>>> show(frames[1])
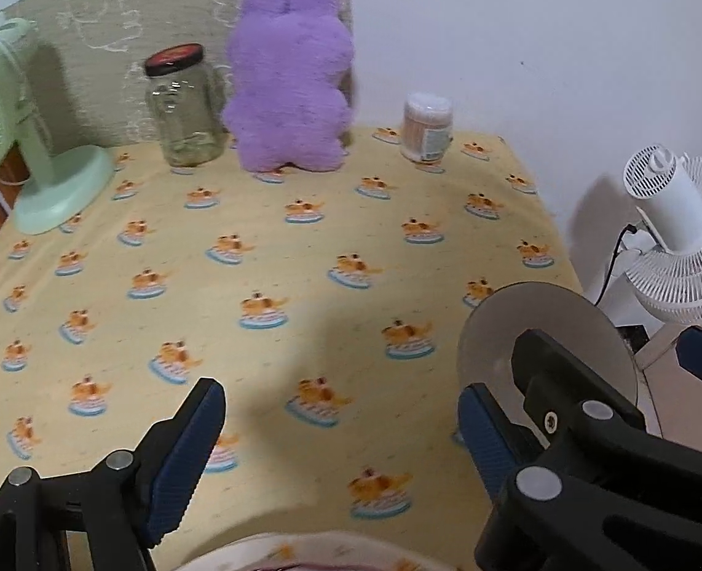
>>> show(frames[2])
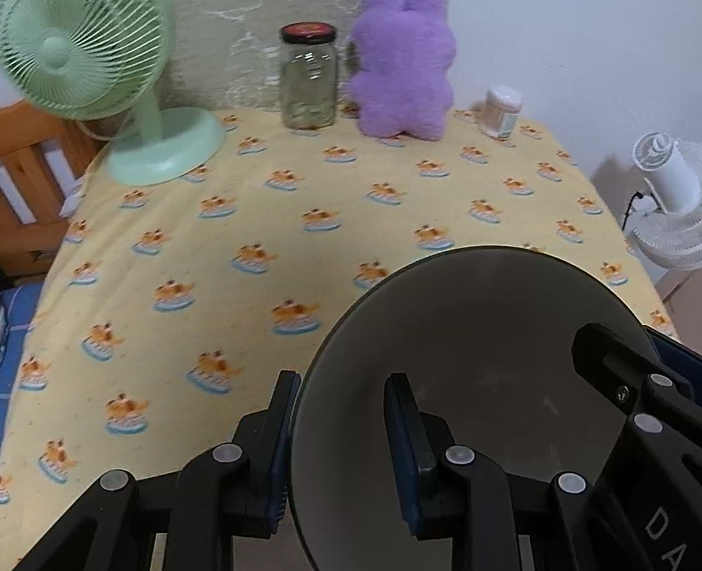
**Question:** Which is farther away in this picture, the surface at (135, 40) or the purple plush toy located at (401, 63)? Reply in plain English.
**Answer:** Between the purple plush toy located at (401, 63) and the surface at (135, 40), the one that lies farther from the camera is the purple plush toy located at (401, 63).

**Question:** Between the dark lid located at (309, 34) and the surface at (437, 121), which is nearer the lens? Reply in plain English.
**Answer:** From the camera's viewpoint, the closer of the surface at (437, 121) and the dark lid located at (309, 34) is the dark lid located at (309, 34).

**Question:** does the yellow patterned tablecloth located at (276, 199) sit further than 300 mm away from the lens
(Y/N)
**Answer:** Y

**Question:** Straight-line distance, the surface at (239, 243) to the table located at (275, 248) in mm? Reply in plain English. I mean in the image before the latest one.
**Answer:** Taking depth into account, the surface at (239, 243) and the table located at (275, 248) are 35 mm apart.

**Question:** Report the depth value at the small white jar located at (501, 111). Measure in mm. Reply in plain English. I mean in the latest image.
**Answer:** The small white jar located at (501, 111) appears at a camera distance of 477 mm.

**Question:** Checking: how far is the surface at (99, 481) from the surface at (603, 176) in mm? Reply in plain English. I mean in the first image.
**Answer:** The straight-line distance between the surface at (99, 481) and the surface at (603, 176) is 742 mm.

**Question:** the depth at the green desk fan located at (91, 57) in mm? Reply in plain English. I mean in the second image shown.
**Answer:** Relative to the camera, the green desk fan located at (91, 57) sits at a depth of 231 mm.

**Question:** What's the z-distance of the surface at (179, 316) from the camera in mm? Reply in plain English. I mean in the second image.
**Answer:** The distance between the lens and the surface at (179, 316) is 305 mm.

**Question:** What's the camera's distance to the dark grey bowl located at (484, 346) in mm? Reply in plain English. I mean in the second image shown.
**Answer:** The dark grey bowl located at (484, 346) lies at roughly 132 mm from the camera.

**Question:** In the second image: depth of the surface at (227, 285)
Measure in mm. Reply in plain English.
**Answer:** In camera coordinates, the surface at (227, 285) has a depth of 328 mm.

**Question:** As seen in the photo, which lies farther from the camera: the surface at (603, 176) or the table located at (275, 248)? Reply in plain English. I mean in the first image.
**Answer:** Between the surface at (603, 176) and the table located at (275, 248), the more distant from the lens is the surface at (603, 176).

